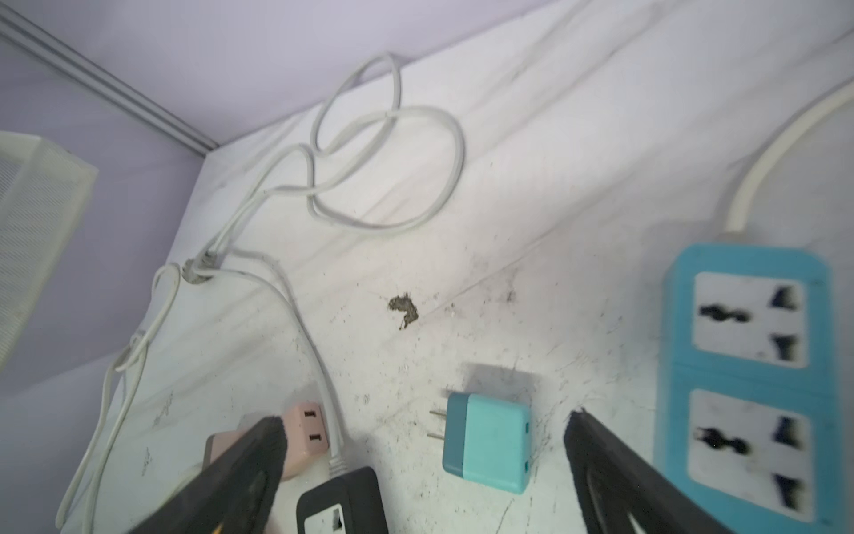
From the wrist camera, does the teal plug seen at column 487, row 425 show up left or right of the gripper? right
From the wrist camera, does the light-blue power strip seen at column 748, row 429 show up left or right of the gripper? right
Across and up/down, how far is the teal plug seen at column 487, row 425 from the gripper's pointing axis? right 3.8 cm, down 6.7 cm
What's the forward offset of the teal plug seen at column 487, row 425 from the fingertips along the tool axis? roughly 4.9 cm
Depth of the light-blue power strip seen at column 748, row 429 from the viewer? roughly 11.9 cm
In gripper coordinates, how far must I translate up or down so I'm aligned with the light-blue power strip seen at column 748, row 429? down 2.2 cm
